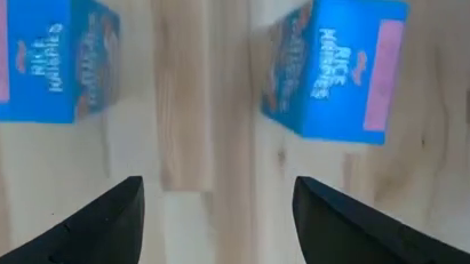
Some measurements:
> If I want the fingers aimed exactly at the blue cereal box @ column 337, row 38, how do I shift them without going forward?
Right 62 mm, then up 35 mm.
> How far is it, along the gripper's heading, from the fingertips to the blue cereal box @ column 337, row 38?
87 mm.
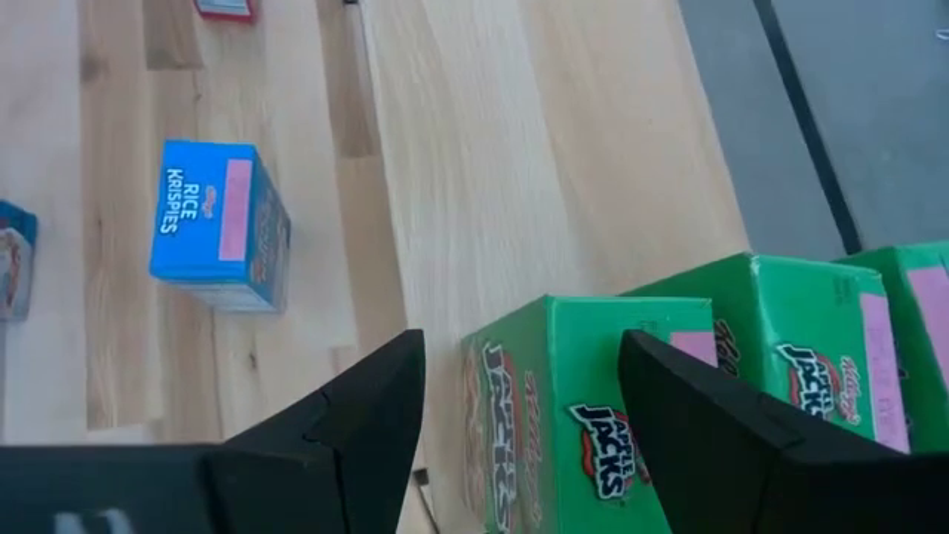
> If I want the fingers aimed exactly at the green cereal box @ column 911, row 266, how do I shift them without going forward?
Right 111 mm, then up 10 mm.
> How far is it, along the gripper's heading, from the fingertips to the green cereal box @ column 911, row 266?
30 mm.
